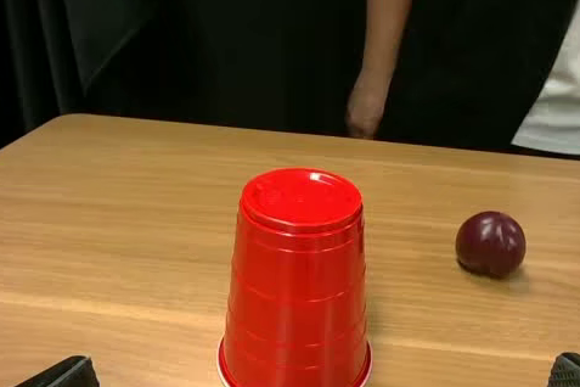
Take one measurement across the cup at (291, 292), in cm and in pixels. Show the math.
Real span ≈ 7.0 cm
Edges: (230, 292), (364, 292)
Apparent span = 364 - 230 = 134 px
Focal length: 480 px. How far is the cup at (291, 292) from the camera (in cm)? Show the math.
Depth = focal length · real span / apparent span = 480 · 7.0 / 134 = 25.1 cm
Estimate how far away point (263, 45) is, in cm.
62.8
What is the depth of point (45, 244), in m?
0.381
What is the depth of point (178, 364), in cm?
28.7
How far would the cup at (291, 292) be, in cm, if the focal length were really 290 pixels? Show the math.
Depth = focal length · real span / apparent span = 290 · 7.0 / 134 = 15.1 cm
